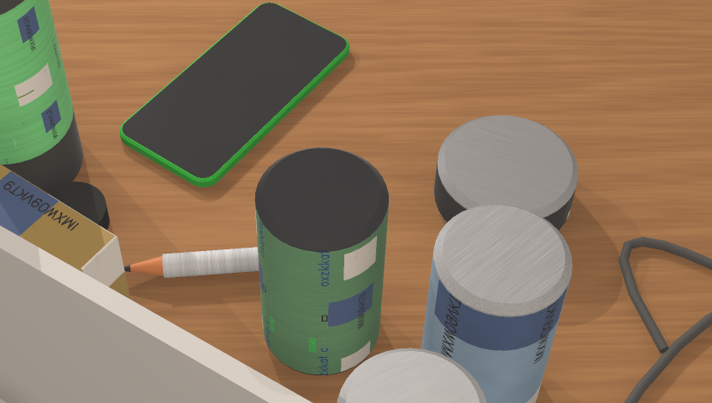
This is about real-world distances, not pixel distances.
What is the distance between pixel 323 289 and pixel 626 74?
1.079 ft

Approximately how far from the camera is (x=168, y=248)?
2.344 ft

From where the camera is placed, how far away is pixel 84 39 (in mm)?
826

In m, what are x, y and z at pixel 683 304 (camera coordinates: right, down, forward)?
(0.191, 0.060, 0.698)

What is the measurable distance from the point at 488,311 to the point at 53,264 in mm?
195

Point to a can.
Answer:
(321, 258)

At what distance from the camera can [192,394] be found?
0.493 meters

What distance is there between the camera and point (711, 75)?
82.0 centimetres

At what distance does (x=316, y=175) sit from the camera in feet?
1.946

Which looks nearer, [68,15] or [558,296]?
[558,296]

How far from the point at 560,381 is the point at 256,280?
18.4cm

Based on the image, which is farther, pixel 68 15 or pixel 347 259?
pixel 68 15

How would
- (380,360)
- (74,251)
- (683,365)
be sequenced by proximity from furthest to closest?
(683,365)
(74,251)
(380,360)

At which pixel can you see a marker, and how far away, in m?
(199, 263), 0.692 m

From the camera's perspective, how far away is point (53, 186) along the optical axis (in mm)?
731

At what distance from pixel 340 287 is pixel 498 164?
16.7 cm

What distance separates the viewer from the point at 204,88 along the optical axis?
0.788 metres

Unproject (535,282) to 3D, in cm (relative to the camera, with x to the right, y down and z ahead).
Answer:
(8.3, 3.8, 55.5)

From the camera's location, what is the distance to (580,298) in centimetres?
69.9
